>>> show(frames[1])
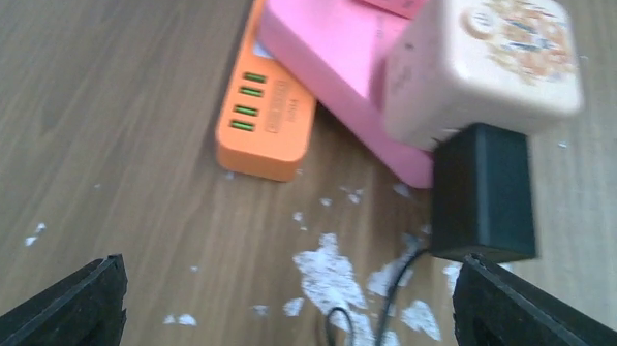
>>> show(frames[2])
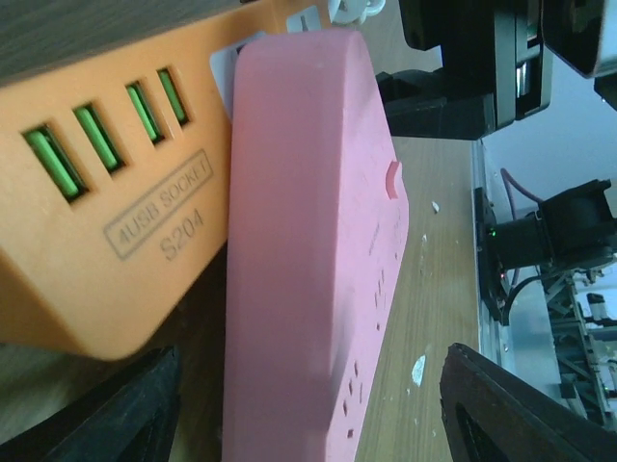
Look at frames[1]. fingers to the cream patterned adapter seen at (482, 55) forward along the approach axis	72 millimetres
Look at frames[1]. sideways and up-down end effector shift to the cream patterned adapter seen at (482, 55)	right by 70 millimetres; up by 36 millimetres
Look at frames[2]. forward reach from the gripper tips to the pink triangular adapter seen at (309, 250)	6 millimetres
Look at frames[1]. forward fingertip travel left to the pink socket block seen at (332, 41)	140 millimetres
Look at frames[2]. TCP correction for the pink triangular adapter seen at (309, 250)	left by 0 millimetres; up by 31 millimetres
